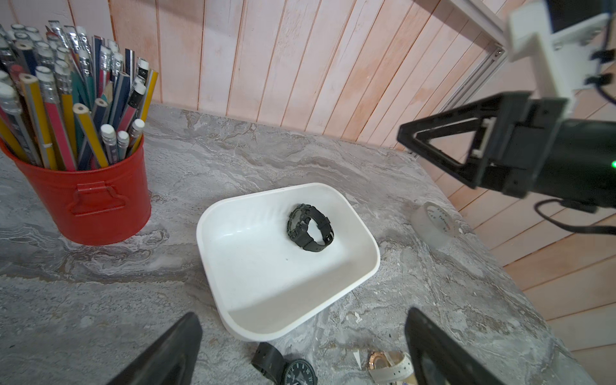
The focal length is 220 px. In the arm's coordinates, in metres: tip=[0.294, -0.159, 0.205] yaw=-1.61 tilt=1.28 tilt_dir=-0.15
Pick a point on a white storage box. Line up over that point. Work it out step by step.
White storage box: pixel (274, 282)
Spot straight below the gripper: (233, 382)
Error right in the image ~ 0.032 m
Error up in the image ~ 0.101 m
Image right, in the arm's axes = (cos(yaw), sin(yaw)) = (cos(-1.61), sin(-1.61)) = (-0.039, -0.999)
Image up, in the arm's axes = (-sin(yaw), cos(yaw)) = (0.999, -0.039)
Move = error right * image right + error up * image up = 0.032 * (-0.039, -0.999) + 0.101 * (0.999, -0.039) = (0.100, -0.036) m
Goal = tip + move = (0.294, -0.159) + (0.100, -0.036) = (0.394, -0.195) m
Distance to move = sqrt(0.100**2 + (-0.036)**2) = 0.106 m
Already lined up (within 0.02 m)? 0.106 >= 0.02, so no
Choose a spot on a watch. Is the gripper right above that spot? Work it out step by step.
Watch: pixel (304, 213)
Spot straight below the gripper: (233, 382)
Error right in the image ~ 0.056 m
Error up in the image ~ 0.184 m
Image right, in the arm's axes = (cos(yaw), sin(yaw)) = (cos(-1.61), sin(-1.61)) = (-0.039, -0.999)
Image up, in the arm's axes = (-sin(yaw), cos(yaw)) = (0.999, -0.039)
Move = error right * image right + error up * image up = 0.056 * (-0.039, -0.999) + 0.184 * (0.999, -0.039) = (0.182, -0.063) m
Goal = tip + move = (0.294, -0.159) + (0.182, -0.063) = (0.476, -0.222) m
Distance to move = sqrt(0.182**2 + (-0.063)**2) = 0.193 m
Lined up (within 0.02 m)? 0.193 >= 0.02, so no
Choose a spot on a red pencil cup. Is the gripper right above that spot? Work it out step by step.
Red pencil cup: pixel (97, 202)
Spot straight below the gripper: (233, 382)
Error right in the image ~ -0.165 m
Error up in the image ~ 0.111 m
Image right, in the arm's axes = (cos(yaw), sin(yaw)) = (cos(-1.61), sin(-1.61)) = (-0.039, -0.999)
Image up, in the arm's axes = (-sin(yaw), cos(yaw)) = (0.999, -0.039)
Move = error right * image right + error up * image up = -0.165 * (-0.039, -0.999) + 0.111 * (0.999, -0.039) = (0.117, 0.161) m
Goal = tip + move = (0.294, -0.159) + (0.117, 0.161) = (0.411, 0.002) m
Distance to move = sqrt(0.117**2 + 0.161**2) = 0.199 m
Lined up (within 0.02 m)? 0.199 >= 0.02, so no
